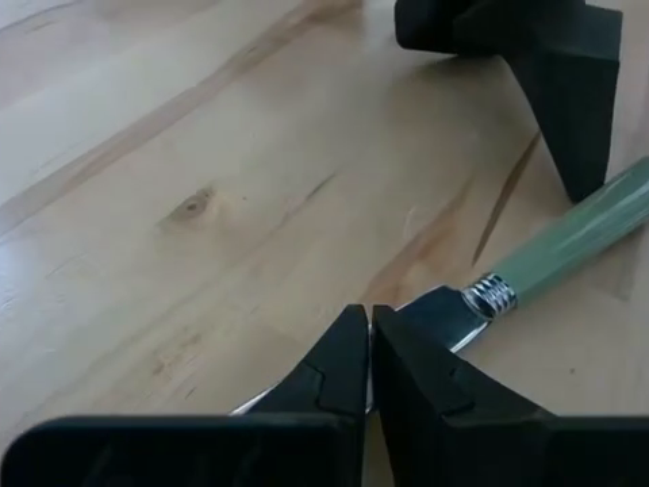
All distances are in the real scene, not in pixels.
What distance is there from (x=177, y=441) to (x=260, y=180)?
11.4cm

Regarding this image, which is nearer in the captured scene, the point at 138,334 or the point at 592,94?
the point at 138,334

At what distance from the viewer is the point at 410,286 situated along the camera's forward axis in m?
0.12

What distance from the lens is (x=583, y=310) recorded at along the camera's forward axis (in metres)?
0.12

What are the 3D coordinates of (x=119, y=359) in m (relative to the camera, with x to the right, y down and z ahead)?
(-0.048, 0.027, 0.103)

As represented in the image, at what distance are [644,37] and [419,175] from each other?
17.3 centimetres

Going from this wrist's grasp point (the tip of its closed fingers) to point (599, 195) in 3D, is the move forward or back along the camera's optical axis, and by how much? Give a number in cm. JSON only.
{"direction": "forward", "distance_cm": 2.5}

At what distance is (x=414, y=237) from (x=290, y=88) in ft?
0.28

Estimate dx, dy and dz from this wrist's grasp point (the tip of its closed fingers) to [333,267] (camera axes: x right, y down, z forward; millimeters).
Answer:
(-9, -14, 12)

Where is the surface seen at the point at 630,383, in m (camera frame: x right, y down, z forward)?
(0.075, 0.034, 0.105)

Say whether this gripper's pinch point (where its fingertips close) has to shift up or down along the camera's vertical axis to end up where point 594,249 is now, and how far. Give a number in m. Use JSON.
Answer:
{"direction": "up", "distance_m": 0.018}

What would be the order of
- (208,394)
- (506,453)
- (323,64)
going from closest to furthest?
(506,453), (208,394), (323,64)

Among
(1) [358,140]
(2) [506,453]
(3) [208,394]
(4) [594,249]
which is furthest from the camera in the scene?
(1) [358,140]

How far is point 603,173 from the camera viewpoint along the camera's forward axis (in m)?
0.14

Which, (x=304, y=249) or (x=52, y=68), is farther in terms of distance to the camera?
(x=52, y=68)

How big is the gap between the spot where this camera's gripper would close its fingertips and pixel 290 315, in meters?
0.02

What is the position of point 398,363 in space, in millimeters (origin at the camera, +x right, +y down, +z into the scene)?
(13, 21, 77)

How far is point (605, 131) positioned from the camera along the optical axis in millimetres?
140

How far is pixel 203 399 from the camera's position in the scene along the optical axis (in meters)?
0.10

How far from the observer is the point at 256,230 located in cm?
12.9

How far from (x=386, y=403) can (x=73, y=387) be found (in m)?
0.07

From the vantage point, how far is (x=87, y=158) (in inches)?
5.65

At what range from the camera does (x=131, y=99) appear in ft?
0.54

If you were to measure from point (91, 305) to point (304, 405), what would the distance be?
0.08 metres

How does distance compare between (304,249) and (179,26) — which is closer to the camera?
(304,249)

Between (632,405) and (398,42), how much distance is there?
0.17 meters

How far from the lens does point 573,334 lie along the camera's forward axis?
0.11 meters
